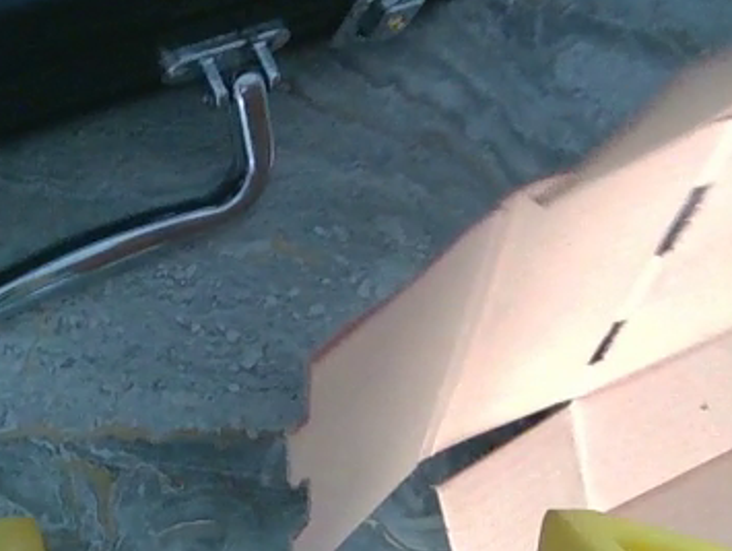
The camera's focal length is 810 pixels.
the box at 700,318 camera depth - 21 cm.
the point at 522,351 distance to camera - 17 cm.
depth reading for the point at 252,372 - 21 cm.
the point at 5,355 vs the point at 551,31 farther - The point at 551,31.
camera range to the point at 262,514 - 20 cm.
